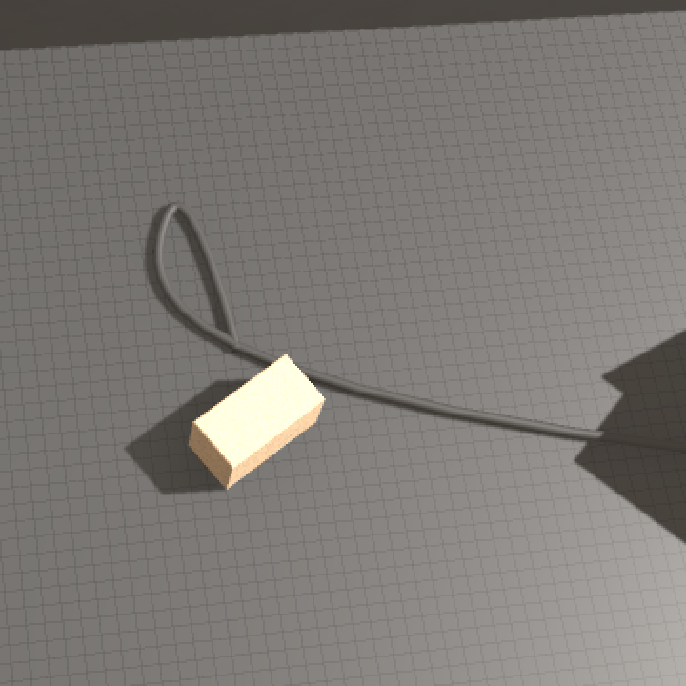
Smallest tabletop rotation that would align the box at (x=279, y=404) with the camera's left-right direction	41 deg
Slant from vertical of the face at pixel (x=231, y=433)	90 deg
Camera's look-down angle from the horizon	64 deg
